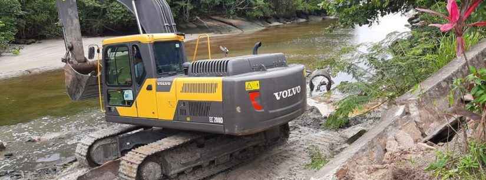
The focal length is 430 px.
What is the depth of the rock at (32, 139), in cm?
885.2
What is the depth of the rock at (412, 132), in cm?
416.0
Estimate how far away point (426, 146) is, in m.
3.64
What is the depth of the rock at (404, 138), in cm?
398.8
